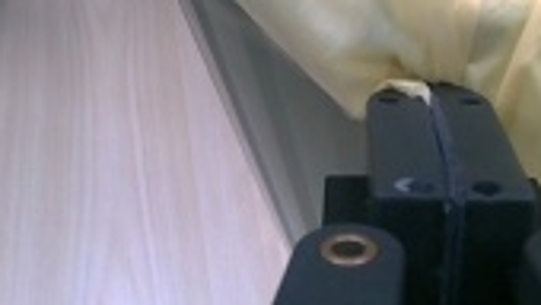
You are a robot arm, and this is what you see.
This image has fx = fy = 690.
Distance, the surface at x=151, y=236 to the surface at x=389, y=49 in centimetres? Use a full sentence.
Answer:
From the surface at x=151, y=236 to the surface at x=389, y=49 it is 21.6 cm.
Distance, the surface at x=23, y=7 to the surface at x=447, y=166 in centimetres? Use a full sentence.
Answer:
From the surface at x=23, y=7 to the surface at x=447, y=166 it is 37.5 cm.
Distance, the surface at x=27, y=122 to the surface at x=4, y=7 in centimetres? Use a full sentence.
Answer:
From the surface at x=27, y=122 to the surface at x=4, y=7 it is 9.4 cm.
